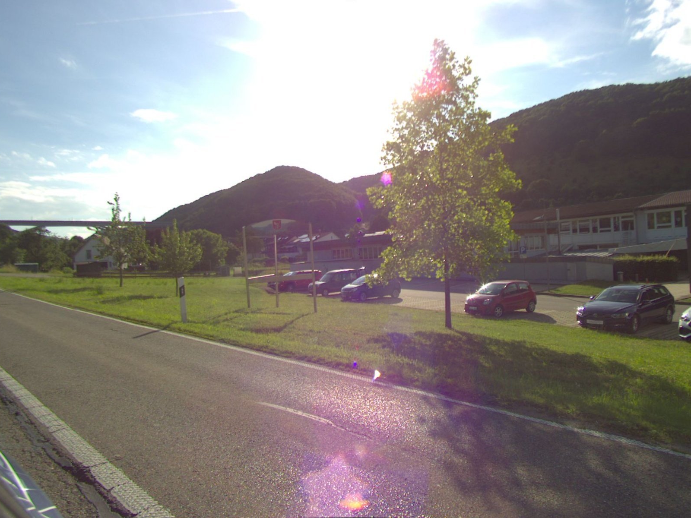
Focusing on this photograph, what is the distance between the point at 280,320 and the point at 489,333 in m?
5.84

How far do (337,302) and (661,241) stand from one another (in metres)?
35.1

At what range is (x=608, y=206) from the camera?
158 ft

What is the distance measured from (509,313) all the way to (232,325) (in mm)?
13592

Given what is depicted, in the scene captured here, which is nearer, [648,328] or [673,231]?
[648,328]

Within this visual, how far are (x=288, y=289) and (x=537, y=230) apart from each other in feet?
88.9

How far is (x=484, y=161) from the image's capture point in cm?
1197

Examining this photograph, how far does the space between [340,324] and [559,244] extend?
3807cm

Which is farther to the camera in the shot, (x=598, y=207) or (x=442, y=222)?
(x=598, y=207)

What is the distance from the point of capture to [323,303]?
2506 cm

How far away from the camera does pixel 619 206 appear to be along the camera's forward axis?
46716mm

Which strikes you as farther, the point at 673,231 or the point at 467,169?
the point at 673,231

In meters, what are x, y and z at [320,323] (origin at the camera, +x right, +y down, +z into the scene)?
(-0.70, 1.76, 12.24)

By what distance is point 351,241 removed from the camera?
5252 centimetres

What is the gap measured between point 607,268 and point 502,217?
2703 cm

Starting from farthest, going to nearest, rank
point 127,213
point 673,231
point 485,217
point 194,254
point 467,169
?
point 673,231 → point 127,213 → point 194,254 → point 485,217 → point 467,169

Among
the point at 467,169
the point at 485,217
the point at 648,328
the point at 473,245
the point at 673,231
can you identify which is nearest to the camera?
the point at 473,245

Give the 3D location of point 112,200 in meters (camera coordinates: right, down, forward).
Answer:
(-18.37, -4.47, 34.43)

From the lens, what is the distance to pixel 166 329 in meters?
9.74

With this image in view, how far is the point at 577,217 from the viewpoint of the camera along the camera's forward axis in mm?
47508

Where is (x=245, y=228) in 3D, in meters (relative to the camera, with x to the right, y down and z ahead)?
(-3.90, -1.16, 16.96)

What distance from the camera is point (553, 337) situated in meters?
11.8

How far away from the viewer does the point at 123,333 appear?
907cm
